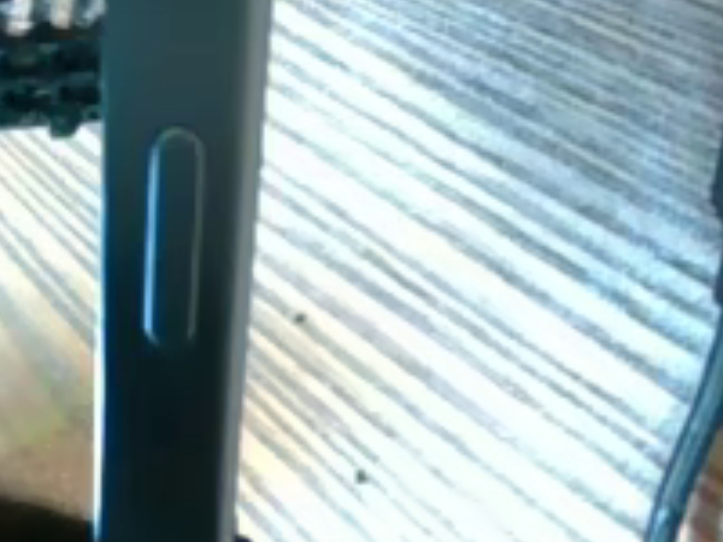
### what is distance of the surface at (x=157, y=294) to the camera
Around 2.9 in

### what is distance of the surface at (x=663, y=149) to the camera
Around 6.0 in

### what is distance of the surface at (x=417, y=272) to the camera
Around 7.6 in

